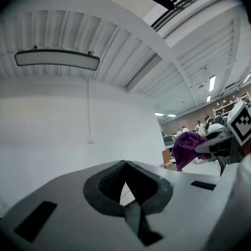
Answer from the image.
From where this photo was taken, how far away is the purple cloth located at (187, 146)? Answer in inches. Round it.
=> About 7 inches.
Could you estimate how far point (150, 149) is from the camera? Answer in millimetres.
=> It's 1653 millimetres away.
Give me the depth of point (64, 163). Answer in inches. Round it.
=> Somewhere near 29 inches.
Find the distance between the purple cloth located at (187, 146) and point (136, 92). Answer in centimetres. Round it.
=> 215 centimetres
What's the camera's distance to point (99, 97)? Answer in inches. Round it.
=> That's 51 inches.
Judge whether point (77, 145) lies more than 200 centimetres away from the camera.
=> no
